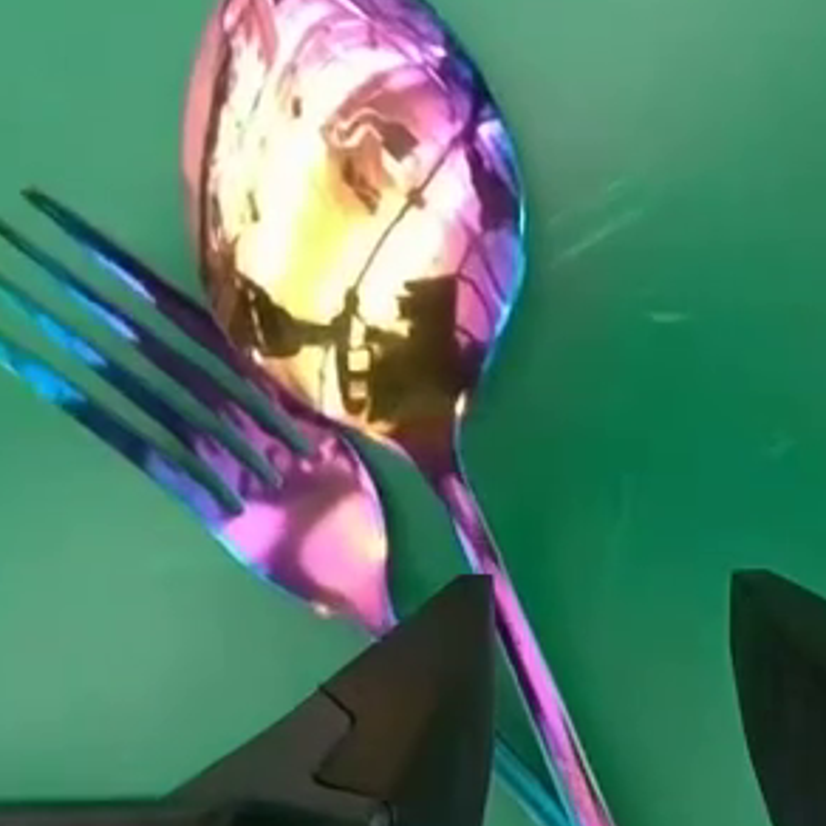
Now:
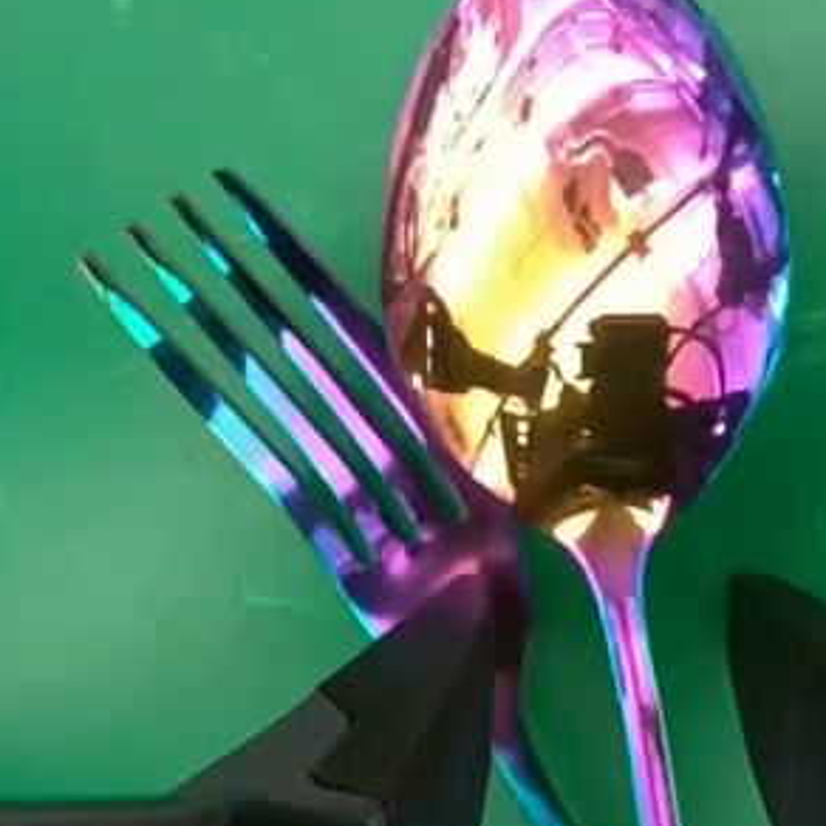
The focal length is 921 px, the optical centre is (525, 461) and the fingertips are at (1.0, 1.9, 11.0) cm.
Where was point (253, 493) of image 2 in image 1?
[131, 477]
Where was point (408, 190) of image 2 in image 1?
[212, 198]
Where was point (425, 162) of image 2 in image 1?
[219, 170]
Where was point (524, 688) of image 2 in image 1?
[391, 577]
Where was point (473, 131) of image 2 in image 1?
[254, 132]
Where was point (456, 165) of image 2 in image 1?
[245, 164]
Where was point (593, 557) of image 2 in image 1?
[408, 445]
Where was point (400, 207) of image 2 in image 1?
[208, 215]
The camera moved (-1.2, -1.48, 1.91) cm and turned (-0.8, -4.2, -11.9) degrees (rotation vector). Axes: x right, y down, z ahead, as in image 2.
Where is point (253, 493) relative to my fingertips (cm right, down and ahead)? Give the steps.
Match in image 1: (131, 477)
Lens distortion: small
With the camera's turn undone = (131, 477) rotated by (0.8, 4.2, 11.9) degrees = (214, 391)
Disparity in y = 391 - 493 = -102 px
Pixels from centre = 391 - 461 = -70 px
Depth = (focal length * move down - pixels from centre * move ahead) / disparity = (921 * (-1.48) - (-70) * 1.91) / (-102) = (-1363.08 - (-133.7)) / (-102) = -1229.38 / (-102) = 12.1 cm
Right of the camera = (x - centre x) * depth / focal length = (253 - 525) * 12.1 / 921 = -3.6 cm
Down from the camera = (y - centre y) * depth / focal length = (493 - 461) * 12.1 / 921 = 0.4 cm
Offset = (right, down, depth) - fingertips = (-3.6, 0.4, 12.1) - (1.0, 1.9, 11.0) = (-4.6, -1.5, 1.1) cm
Would the fingertips close on that exact spot? no
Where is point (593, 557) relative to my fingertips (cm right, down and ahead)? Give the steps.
Match in image 1: (408, 445)
Lens distortion: small
With the camera's turn undone = (408, 445) rotated by (0.8, 4.2, 11.9) degrees = (483, 416)
Disparity in y = 416 - 557 = -141 px
Pixels from centre = 416 - 461 = -45 px
Depth = (focal length * move down - pixels from centre * move ahead) / disparity = (921 * (-1.48) - (-45) * 1.91) / (-141) = (-1363.08 - (-85.95)) / (-141) = -1277.13 / (-141) = 9.1 cm
Right of the camera = (x - centre x) * depth / focal length = (593 - 525) * 9.1 / 921 = 0.7 cm
Down from the camera = (y - centre y) * depth / focal length = (557 - 461) * 9.1 / 921 = 0.9 cm
Offset = (right, down, depth) - fingertips = (0.7, 0.9, 9.1) - (1.0, 1.9, 11.0) = (-0.3, -1.0, -1.9) cm
Would the fingertips close on that exact spot? maybe
